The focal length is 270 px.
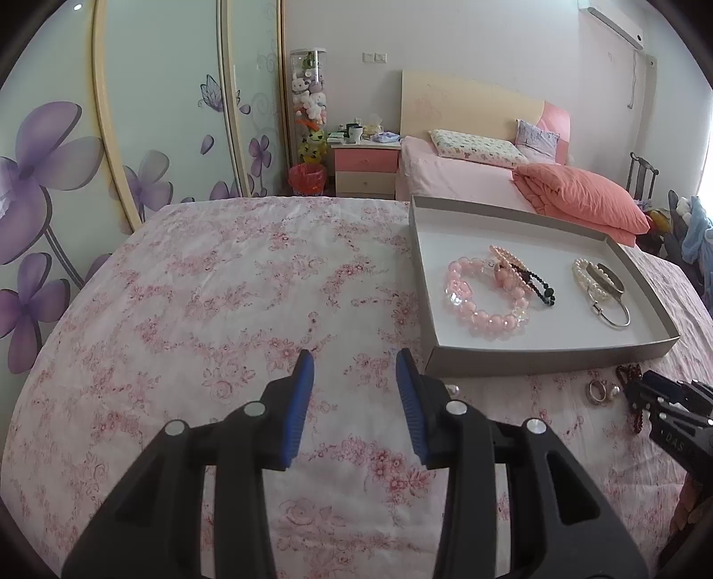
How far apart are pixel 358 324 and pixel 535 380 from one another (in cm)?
14.3

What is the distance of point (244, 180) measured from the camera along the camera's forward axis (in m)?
1.327

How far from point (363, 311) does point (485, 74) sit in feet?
7.384

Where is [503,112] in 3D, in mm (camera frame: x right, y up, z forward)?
(1128, 1355, 1530)

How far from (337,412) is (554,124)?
2545 mm

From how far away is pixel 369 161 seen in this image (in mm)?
1697

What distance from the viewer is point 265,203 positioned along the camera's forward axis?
35.7 cm

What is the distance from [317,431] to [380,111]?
214.4 centimetres

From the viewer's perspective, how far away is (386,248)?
0.275 meters

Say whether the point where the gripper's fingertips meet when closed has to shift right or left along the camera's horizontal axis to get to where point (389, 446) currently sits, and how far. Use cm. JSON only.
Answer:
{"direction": "right", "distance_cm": 2.0}

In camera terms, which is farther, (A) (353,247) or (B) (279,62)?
(B) (279,62)

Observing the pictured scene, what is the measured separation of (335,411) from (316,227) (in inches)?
8.38

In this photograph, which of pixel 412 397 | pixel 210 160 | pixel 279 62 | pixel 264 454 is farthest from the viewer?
pixel 279 62

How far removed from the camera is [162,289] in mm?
230

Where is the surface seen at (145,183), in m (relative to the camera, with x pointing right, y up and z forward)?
(-0.696, 0.356, 0.655)

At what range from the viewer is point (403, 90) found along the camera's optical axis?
60.90 inches

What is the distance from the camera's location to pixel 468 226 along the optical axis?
296 millimetres

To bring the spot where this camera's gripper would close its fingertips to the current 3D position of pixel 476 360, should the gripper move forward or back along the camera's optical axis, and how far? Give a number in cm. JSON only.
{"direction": "forward", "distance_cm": 2.0}

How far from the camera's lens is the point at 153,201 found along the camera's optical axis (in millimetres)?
716

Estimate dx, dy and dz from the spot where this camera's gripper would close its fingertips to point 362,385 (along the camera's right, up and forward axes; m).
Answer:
(0.005, -0.025, 0.037)

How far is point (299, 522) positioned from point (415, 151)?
1.788 m

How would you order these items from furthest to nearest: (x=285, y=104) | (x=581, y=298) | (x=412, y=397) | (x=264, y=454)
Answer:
1. (x=285, y=104)
2. (x=581, y=298)
3. (x=412, y=397)
4. (x=264, y=454)

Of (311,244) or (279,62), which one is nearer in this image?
(311,244)

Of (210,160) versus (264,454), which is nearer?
(264,454)

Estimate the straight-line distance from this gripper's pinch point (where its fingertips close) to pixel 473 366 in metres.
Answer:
0.080

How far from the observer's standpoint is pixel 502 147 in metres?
1.495

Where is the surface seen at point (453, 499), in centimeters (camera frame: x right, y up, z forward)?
(2.2, -4.7, 4.5)
